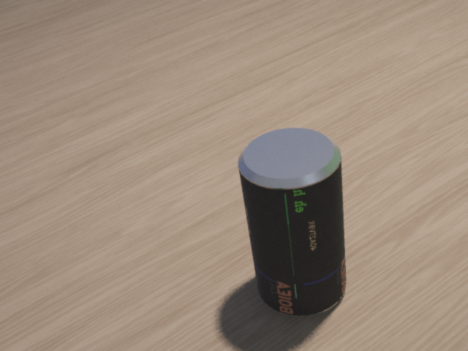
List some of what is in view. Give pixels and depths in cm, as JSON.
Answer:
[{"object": "can", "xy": [295, 219], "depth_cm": 38.2}]

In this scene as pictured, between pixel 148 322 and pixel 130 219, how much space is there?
0.420ft

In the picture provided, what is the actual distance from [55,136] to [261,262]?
0.372 metres

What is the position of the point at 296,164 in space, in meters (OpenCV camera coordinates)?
(0.039, -0.007, 0.380)

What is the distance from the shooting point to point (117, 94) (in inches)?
30.14

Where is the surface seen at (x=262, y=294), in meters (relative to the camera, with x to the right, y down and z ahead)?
(0.021, 0.086, 0.444)

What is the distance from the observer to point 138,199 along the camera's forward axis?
580mm

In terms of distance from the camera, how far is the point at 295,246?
39.5cm

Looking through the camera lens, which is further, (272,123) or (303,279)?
(272,123)

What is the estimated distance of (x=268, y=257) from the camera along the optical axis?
41.0 cm

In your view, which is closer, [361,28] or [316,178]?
[316,178]

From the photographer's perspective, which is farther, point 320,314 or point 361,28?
point 361,28

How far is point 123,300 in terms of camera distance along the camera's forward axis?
47.5cm

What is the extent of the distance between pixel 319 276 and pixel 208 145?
263 millimetres

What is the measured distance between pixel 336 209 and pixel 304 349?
0.327ft

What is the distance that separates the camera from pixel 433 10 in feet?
2.772

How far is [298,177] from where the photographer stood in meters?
0.368

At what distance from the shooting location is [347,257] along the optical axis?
0.481 metres
